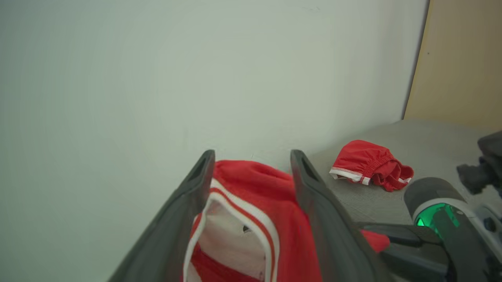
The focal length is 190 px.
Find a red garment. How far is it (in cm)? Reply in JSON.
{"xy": [365, 163], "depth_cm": 48.1}
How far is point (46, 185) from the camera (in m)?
0.398
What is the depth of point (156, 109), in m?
0.482
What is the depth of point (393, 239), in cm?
14.3
